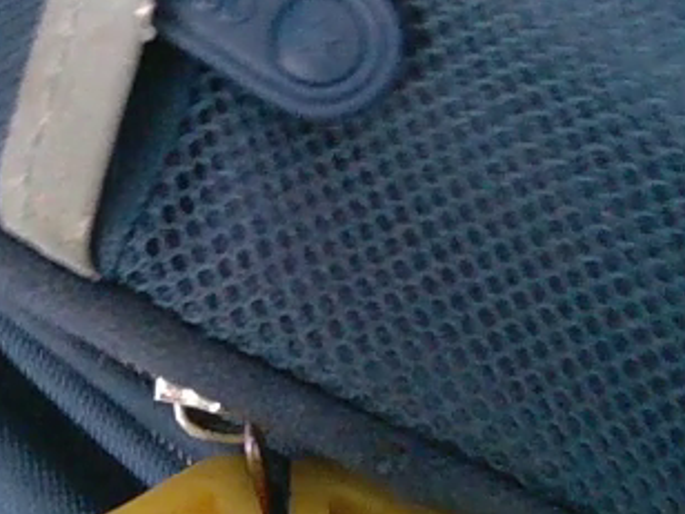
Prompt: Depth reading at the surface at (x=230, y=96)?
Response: 7.7 centimetres

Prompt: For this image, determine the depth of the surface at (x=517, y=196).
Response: 7.4 centimetres

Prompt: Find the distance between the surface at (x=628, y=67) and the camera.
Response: 7.0 centimetres

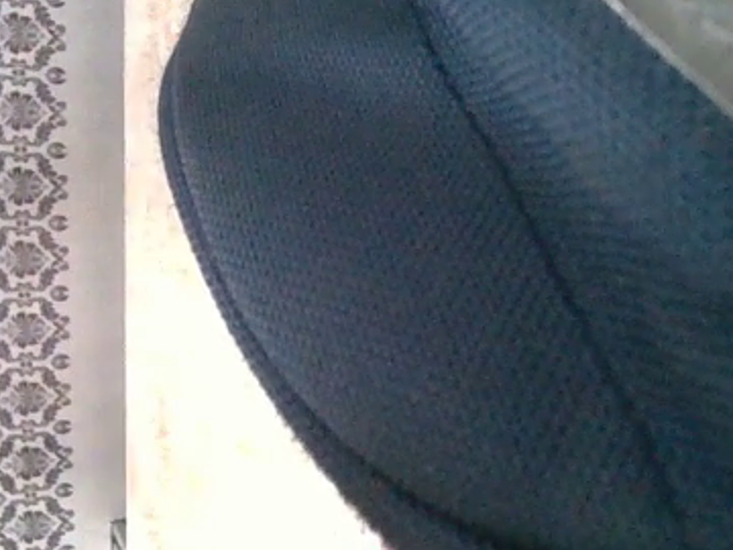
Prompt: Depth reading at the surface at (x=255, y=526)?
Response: 39.6 centimetres

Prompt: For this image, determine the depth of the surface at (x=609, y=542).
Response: 6.2 centimetres

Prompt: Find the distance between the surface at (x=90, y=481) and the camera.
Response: 71.3 centimetres

